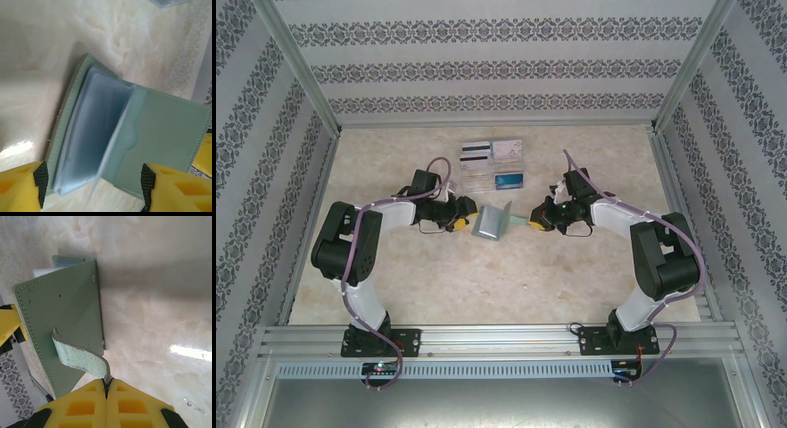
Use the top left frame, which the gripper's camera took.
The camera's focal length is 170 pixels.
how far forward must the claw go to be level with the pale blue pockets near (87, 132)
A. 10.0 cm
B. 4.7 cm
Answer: B
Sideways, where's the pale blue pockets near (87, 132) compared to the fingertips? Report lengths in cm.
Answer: 0.6 cm to the left.
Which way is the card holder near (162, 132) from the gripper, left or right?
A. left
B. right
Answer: B
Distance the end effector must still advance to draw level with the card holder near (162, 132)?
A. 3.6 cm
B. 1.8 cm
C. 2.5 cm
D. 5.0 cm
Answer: D
